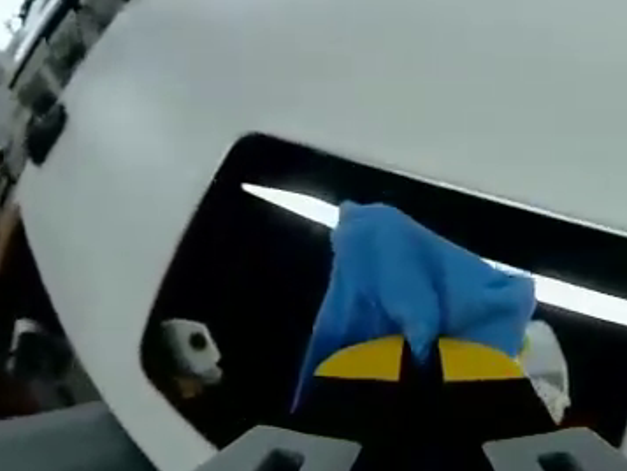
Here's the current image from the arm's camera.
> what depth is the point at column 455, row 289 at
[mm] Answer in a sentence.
Along the camera's viewing axis, the point at column 455, row 289 is 104 mm out.
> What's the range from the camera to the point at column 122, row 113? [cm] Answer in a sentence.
The distance from the camera to the point at column 122, row 113 is 32.6 cm.
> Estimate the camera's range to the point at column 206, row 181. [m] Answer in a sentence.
The camera is separated from the point at column 206, row 181 by 0.223 m.
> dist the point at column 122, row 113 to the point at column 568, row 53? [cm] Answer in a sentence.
The vector from the point at column 122, row 113 to the point at column 568, row 53 has a length of 37.8 cm.
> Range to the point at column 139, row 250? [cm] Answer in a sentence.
Looking through the camera, the point at column 139, row 250 is about 23.6 cm away.
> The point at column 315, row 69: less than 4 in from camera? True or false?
false
